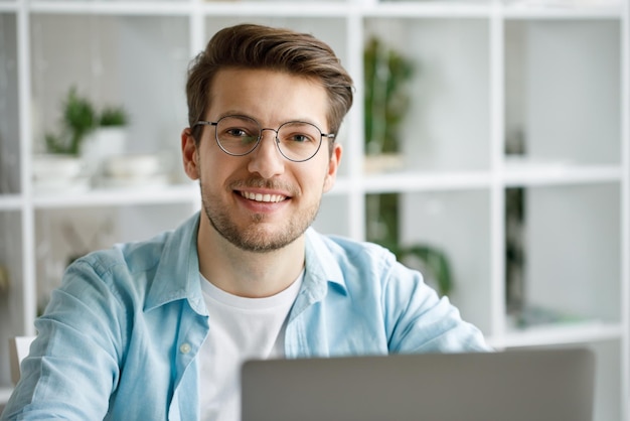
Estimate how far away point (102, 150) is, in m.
2.934
